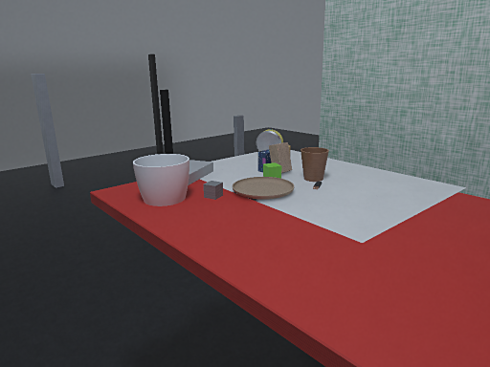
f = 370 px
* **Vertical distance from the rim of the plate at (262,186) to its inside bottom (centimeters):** 1.1
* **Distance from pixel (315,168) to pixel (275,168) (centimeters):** 10.1
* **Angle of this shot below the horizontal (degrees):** 18
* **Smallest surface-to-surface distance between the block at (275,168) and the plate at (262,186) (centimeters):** 1.0
